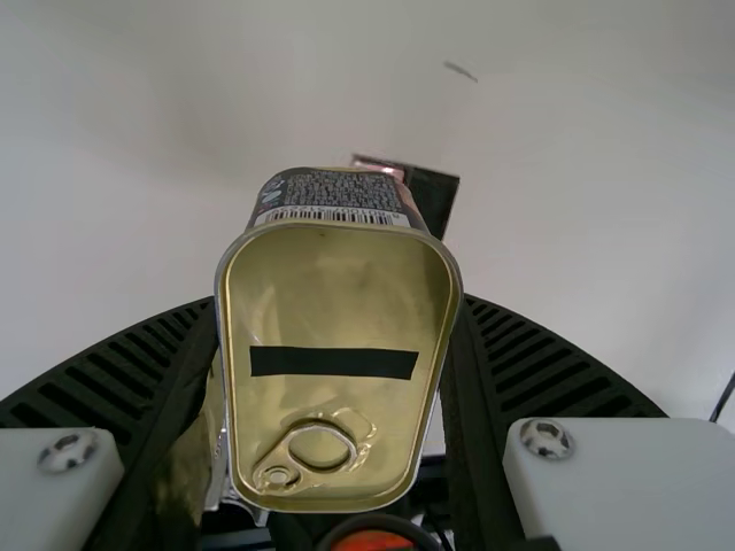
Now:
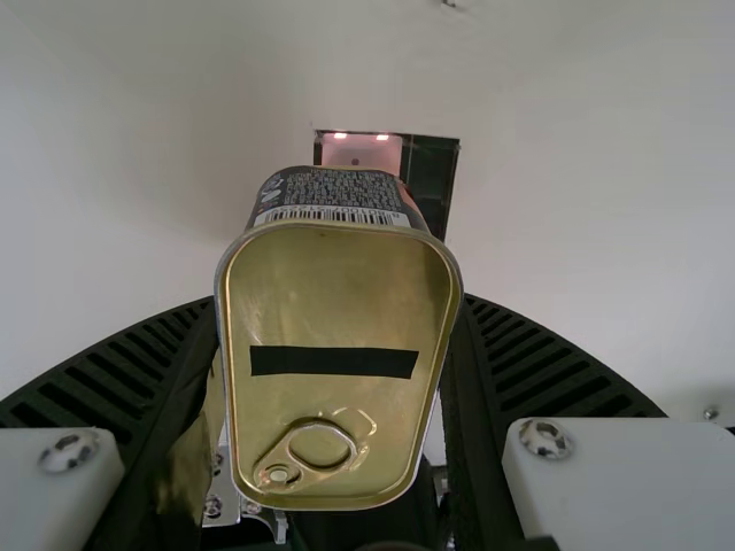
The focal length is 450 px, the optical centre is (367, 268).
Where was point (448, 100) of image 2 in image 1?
[455, 146]
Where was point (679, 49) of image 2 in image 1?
[614, 134]
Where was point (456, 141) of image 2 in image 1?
[457, 179]
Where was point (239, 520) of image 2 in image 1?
[218, 505]
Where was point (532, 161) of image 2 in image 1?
[509, 201]
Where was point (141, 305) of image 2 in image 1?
[177, 288]
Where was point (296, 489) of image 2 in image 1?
moved
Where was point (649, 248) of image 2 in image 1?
[583, 280]
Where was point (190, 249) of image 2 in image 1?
[231, 241]
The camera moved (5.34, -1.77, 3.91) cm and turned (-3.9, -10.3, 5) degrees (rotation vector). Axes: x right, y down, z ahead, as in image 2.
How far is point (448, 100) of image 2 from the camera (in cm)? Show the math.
In image 1: (455, 146)
Lens distortion: small
With the camera's turn undone = (455, 146) rotated by (3.9, 10.3, -5) degrees = (533, 94)
Parallax in x = 533 − 448 = 85 px
Pixels from centre = 533 − 367 = 166 px
Depth = (focal length × move right − pixels from centre × move ahead) ÷ parallax = (450 × 5.34 − 166 × 3.91) ÷ 85 = (2403 − 649.06) ÷ 85 = 1753.94 ÷ 85 = 20.6 cm
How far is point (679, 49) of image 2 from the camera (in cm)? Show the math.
In image 1: (614, 134)
Lens distortion: small
With the camera's turn undone = (614, 134) rotated by (3.9, 10.3, -5) degrees = (724, 52)
Parallax in x = 724 − 679 = 45 px
Pixels from centre = 724 − 367 = 357 px
Depth = (focal length × move right − pixels from centre × move ahead) ÷ parallax = (450 × 5.34 − 357 × 3.91) ÷ 45 = (2403 − 1395.87) ÷ 45 = 1007.13 ÷ 45 = 22.4 cm
